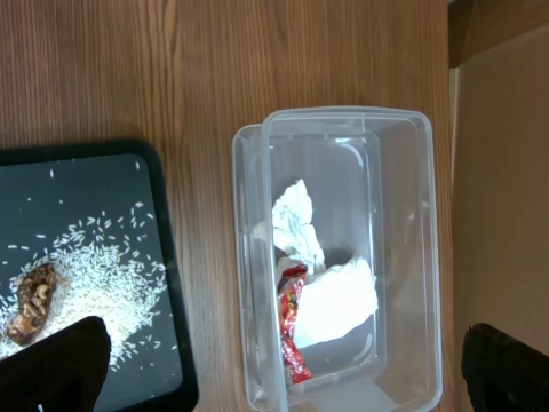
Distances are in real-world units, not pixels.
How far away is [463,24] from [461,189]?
248mm

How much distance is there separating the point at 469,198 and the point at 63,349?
560 mm

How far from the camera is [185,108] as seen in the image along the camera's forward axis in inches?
15.39

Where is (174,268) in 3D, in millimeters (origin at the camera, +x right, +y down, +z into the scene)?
(-103, 65, 388)

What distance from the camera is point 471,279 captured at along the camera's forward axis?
51.7 centimetres

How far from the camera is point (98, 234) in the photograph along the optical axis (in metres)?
0.360

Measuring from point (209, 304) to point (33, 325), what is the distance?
16.0 centimetres

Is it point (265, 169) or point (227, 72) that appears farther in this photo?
point (227, 72)

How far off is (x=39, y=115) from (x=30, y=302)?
0.166 metres

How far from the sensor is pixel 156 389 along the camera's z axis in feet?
1.260

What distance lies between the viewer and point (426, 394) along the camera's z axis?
39.4 cm

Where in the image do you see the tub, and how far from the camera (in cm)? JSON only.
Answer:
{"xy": [402, 229], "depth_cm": 43.6}

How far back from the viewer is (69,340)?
0.264 ft

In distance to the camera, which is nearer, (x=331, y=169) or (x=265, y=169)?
(x=265, y=169)

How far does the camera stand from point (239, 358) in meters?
0.420

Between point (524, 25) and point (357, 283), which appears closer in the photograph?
point (357, 283)

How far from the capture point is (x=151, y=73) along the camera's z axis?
1.237 feet

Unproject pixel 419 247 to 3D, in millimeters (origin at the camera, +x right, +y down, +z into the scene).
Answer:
(162, 47, 409)
